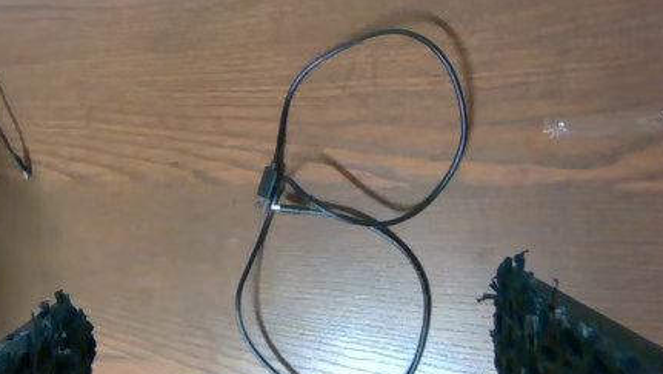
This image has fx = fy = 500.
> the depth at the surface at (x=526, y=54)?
Looks like 38.7 centimeters.
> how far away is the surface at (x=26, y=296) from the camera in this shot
Estimated at 55.6 centimeters.
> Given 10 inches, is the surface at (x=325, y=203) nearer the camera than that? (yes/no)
No.
